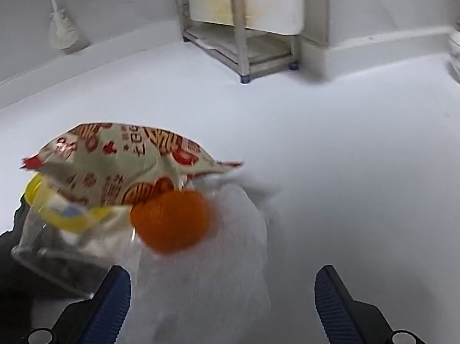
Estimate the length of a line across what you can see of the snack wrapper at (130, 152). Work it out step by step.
Real size ≈ 4.1 cm
Opposite edges: (128, 125), (134, 204)
Size in the image = sqrt((134 - 128)^2 + (204 - 125)^2) = 79 px
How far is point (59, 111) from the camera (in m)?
0.397
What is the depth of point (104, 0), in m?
0.429
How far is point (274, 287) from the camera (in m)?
0.192
